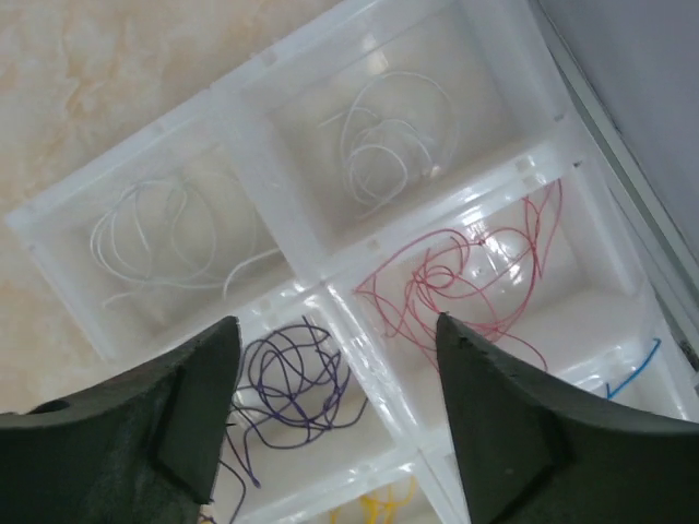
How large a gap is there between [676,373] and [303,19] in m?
0.35

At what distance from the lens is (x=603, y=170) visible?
1.095 ft

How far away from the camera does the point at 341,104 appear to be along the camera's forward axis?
0.29 meters

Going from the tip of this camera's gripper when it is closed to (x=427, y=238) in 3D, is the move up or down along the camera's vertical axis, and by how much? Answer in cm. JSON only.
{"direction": "up", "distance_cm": 3.5}

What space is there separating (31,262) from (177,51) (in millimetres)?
197

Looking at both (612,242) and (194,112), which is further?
(612,242)

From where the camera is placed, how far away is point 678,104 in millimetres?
253

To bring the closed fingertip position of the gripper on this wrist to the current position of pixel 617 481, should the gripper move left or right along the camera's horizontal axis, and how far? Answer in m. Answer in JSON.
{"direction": "right", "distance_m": 0.038}

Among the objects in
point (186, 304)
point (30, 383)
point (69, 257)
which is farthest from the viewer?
point (30, 383)

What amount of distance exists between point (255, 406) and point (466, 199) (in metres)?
0.23

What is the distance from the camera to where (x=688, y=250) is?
0.34 m

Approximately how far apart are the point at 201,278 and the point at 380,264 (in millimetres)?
157

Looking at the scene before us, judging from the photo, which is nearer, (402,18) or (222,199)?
(402,18)

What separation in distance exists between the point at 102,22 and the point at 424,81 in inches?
8.82

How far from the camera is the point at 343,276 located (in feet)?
0.78

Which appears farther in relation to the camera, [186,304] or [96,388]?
[186,304]

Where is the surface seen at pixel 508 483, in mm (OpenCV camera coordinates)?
(31, 42, 82)

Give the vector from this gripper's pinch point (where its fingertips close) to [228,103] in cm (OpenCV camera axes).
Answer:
(-5.9, -10.5, 7.4)

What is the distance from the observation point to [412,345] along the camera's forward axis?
0.33m

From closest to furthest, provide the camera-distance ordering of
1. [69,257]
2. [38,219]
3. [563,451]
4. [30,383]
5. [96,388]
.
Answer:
1. [563,451]
2. [96,388]
3. [38,219]
4. [69,257]
5. [30,383]

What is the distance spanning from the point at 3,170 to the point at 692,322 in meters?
0.55

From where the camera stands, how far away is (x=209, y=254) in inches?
12.56

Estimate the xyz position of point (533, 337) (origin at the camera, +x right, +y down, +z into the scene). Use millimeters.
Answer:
(123, 48, 286)

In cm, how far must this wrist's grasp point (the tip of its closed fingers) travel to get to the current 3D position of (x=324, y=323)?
9.9

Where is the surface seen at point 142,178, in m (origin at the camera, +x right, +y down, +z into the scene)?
(-0.135, -0.057, 0.278)

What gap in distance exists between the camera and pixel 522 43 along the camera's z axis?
244 millimetres

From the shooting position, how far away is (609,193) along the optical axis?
0.26 metres
